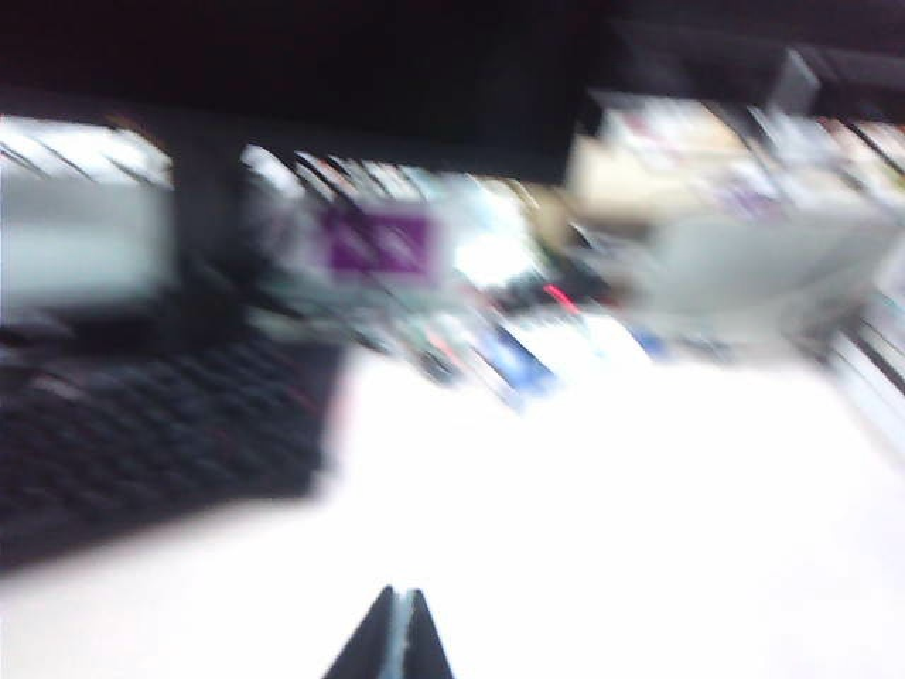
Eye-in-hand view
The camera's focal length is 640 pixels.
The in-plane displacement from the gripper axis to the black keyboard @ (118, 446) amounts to 24.1 cm to the left and 21.0 cm down.
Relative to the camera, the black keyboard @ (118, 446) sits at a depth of 46.1 cm.
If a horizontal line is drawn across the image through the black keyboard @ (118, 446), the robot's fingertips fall below it.
